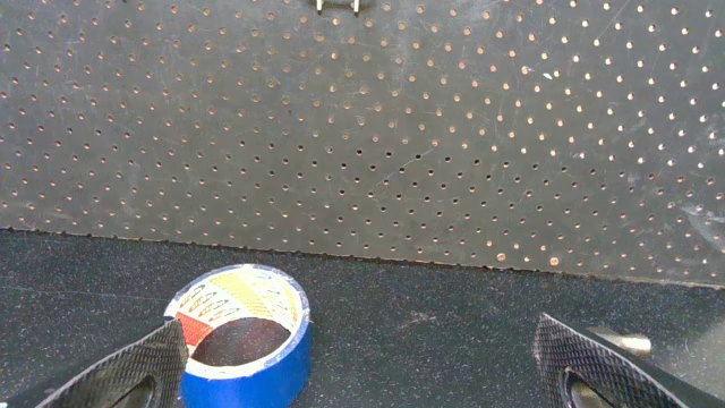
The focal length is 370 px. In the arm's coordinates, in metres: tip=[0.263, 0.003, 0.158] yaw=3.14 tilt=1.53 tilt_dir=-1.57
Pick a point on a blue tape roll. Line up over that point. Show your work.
Blue tape roll: pixel (263, 383)
Where the gripper would land: below the image
Gap right in the image ~ -0.047 m
Gap up in the image ~ 0.057 m
Image right, in the arm's axes = (cos(yaw), sin(yaw)) = (cos(3.14), sin(3.14)) = (-1.000, 0.002)
Image up, in the arm's axes = (-sin(yaw), cos(yaw)) = (-0.002, -1.000)
Move = gap right * image right + gap up * image up = -0.047 * (-1.000, 0.002) + 0.057 * (-0.002, -1.000) = (0.047, -0.057) m
Target = tip + move = (0.263, 0.003) + (0.047, -0.057) = (0.310, -0.054) m
Distance to move = sqrt(0.047**2 + (-0.057)**2) = 0.074 m
Already lined up (within 0.02 m)? 0.074 >= 0.02, so no
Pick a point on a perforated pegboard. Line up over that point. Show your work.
Perforated pegboard: pixel (465, 132)
Where the gripper would land: below the image
Gap right in the image ~ 0.086 m
Gap up in the image ~ 0.231 m
Image right, in the arm's axes = (cos(yaw), sin(yaw)) = (cos(3.14), sin(3.14)) = (-1.000, 0.002)
Image up, in the arm's axes = (-sin(yaw), cos(yaw)) = (-0.002, -1.000)
Move = gap right * image right + gap up * image up = 0.086 * (-1.000, 0.002) + 0.231 * (-0.002, -1.000) = (-0.086, -0.231) m
Target = tip + move = (0.263, 0.003) + (-0.086, -0.231) = (0.177, -0.228) m
Distance to move = sqrt((-0.086)**2 + (-0.231)**2) = 0.246 m
Already lined up (within 0.02 m)? 0.246 >= 0.02, so no
